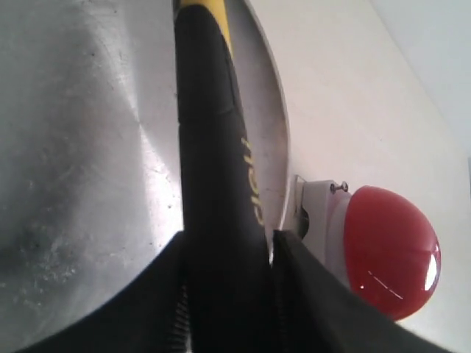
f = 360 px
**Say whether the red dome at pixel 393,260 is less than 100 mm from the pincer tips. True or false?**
False.

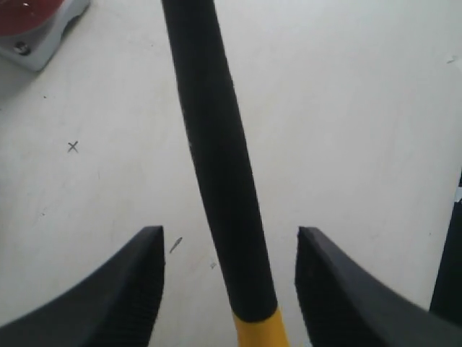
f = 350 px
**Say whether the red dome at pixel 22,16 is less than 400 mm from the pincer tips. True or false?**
True.

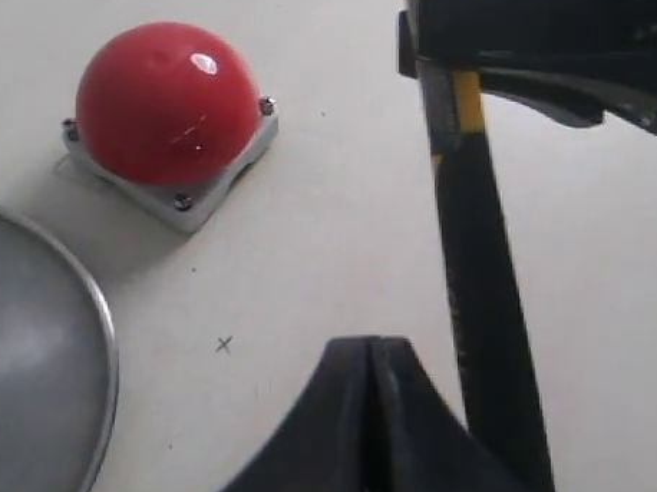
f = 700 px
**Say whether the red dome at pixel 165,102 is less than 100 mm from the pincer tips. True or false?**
False.

